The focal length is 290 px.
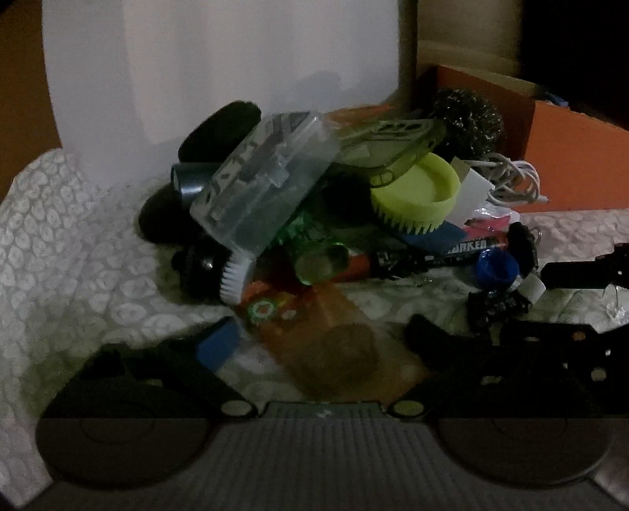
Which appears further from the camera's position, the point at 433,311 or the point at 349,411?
the point at 433,311

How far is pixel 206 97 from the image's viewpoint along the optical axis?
0.30m

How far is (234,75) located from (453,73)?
0.842 feet

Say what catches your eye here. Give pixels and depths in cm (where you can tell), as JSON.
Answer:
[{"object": "patterned white cloth", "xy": [59, 252]}, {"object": "lime round brush", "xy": [417, 193], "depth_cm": 15.9}, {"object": "marker", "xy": [428, 259], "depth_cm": 16.6}, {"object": "clear plastic case", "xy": [263, 181]}, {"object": "orange translucent packet", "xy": [315, 334], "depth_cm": 13.8}, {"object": "orange box", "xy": [578, 157]}]

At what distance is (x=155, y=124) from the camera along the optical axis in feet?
0.98

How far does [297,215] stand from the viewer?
16.1 centimetres

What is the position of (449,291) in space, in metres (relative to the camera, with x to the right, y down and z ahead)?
(0.073, 0.023, 0.165)

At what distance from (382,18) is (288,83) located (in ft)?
0.49

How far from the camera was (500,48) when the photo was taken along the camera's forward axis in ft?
0.98

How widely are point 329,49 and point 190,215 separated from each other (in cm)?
27.2

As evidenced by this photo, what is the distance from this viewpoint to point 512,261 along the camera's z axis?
16.5 centimetres

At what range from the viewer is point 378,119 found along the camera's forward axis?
7.67 inches

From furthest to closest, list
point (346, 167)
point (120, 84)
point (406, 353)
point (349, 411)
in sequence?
point (120, 84)
point (346, 167)
point (406, 353)
point (349, 411)

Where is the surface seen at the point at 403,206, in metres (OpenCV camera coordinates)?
(0.042, -0.026, 0.157)

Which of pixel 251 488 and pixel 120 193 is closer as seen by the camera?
pixel 251 488

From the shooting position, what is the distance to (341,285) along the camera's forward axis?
17.1 centimetres

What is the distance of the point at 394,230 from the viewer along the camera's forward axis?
0.17m

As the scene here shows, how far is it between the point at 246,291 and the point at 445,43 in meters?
0.38
